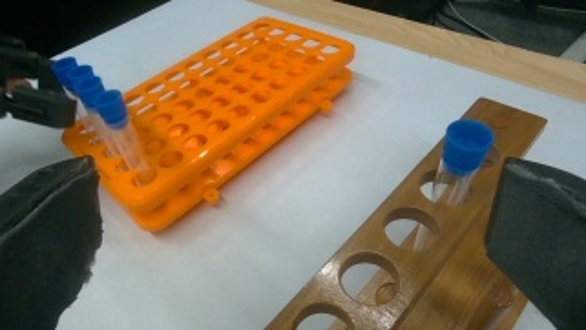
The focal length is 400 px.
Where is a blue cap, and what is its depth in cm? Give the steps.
Pixel: (468, 134)
Edges: (460, 174), (473, 121)
Size in the image = sqrt((473 - 460)**2 + (174 - 121)**2) = 55 px
True size ~ 2.1 cm
Depth = focal length * true size / size in the image = 400 * 2.1 / 55 = 15.3 cm
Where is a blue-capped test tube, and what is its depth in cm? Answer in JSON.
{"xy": [110, 106], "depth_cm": 22.0}
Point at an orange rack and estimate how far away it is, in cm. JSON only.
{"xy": [216, 108], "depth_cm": 31.5}
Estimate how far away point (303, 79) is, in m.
0.329
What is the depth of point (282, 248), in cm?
26.9
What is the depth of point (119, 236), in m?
0.297
